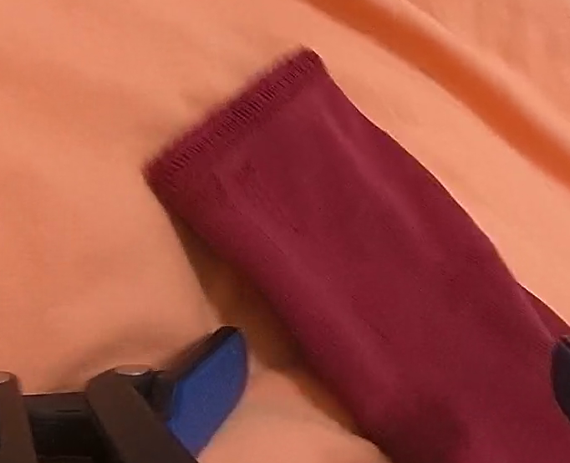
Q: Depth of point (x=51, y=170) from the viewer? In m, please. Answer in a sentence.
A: From where the picture was taken, point (x=51, y=170) is about 0.143 metres away.
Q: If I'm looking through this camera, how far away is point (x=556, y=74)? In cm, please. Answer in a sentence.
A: Looking through the camera, point (x=556, y=74) is about 36.7 centimetres away.
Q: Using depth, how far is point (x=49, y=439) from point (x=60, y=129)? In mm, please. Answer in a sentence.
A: Measured in 3D, the distance from point (x=49, y=439) to point (x=60, y=129) is 81 millimetres.
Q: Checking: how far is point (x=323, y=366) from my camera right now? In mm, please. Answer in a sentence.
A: The distance from the camera to point (x=323, y=366) is 163 millimetres.
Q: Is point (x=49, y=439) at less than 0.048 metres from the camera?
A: No.
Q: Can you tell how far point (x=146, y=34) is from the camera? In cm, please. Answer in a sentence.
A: The z-distance from the camera to point (x=146, y=34) is 17.6 centimetres.
